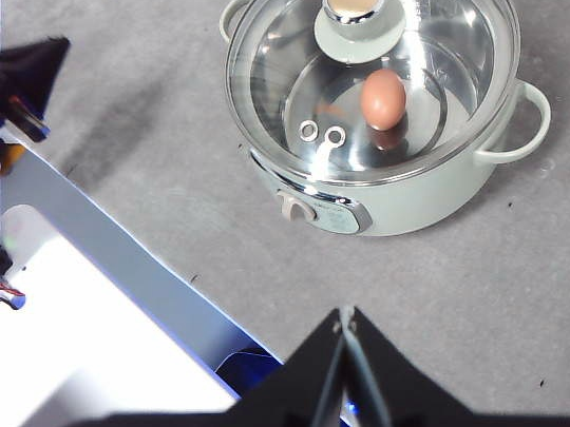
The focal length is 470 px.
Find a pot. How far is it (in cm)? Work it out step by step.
Position in the image: (422, 202)
Edge pixels: (229, 107), (550, 107)
Apparent size = 550 - 229 = 321 px
Real size ~ 25.5 cm
Depth = focal length * real size / apparent size = 470 * 25.5 / 321 = 37.3 cm
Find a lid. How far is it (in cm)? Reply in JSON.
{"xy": [307, 72], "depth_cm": 49.9}
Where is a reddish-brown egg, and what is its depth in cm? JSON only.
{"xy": [382, 97], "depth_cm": 37.9}
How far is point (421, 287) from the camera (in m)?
0.455
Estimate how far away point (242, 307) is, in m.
0.479
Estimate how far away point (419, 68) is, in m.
0.480
